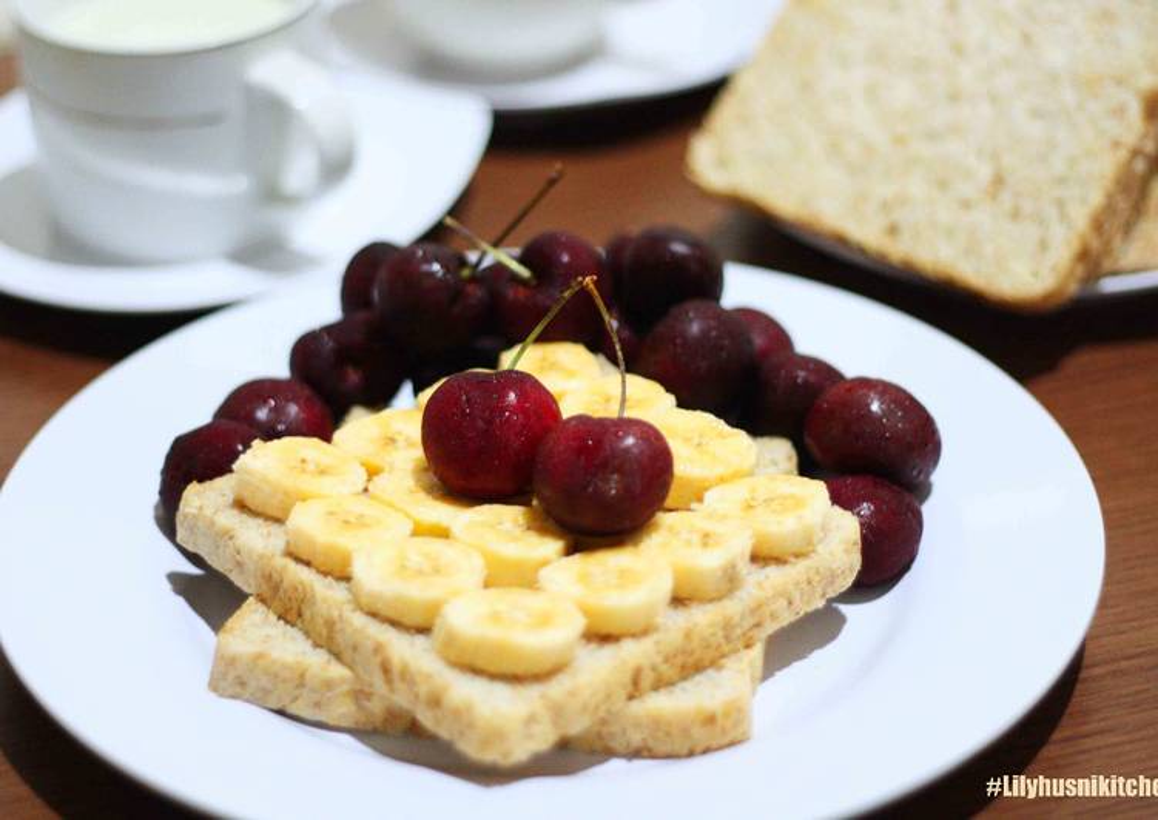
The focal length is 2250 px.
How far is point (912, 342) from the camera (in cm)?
55.9
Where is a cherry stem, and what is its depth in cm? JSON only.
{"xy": [612, 339], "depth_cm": 49.3}
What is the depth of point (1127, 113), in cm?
62.8
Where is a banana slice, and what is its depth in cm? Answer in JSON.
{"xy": [509, 631], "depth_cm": 42.4}
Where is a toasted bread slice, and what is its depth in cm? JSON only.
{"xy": [492, 699], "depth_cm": 42.1}
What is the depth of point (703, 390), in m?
0.52
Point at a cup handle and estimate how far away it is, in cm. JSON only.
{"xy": [296, 128], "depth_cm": 61.3}
